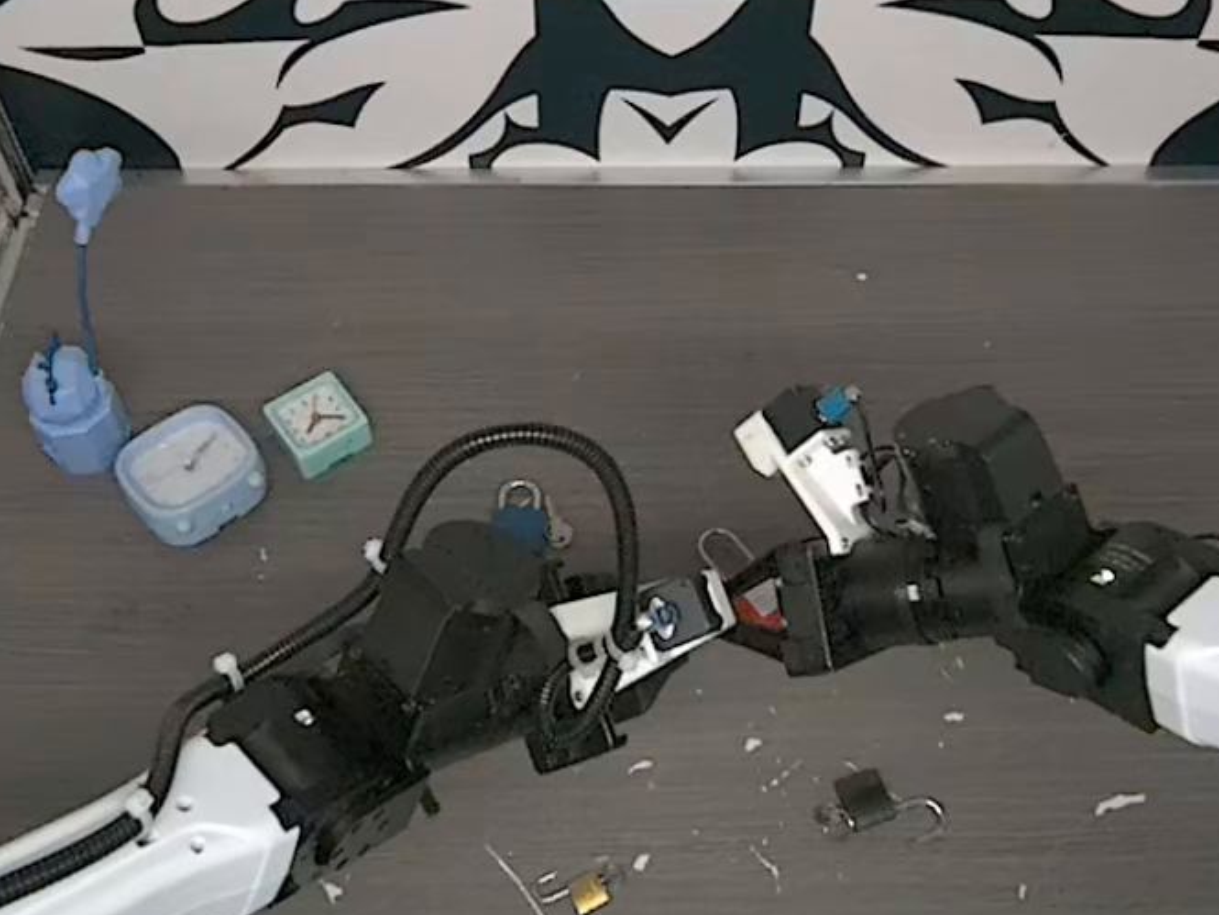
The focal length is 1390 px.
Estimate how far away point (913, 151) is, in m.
1.291
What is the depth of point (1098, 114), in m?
1.246
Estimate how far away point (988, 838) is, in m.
0.876
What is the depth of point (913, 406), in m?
0.690
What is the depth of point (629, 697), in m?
0.718
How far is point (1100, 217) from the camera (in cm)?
128.3
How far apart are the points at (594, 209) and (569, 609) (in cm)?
63.1
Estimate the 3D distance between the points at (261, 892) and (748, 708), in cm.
43.6
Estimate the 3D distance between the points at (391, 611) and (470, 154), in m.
0.711
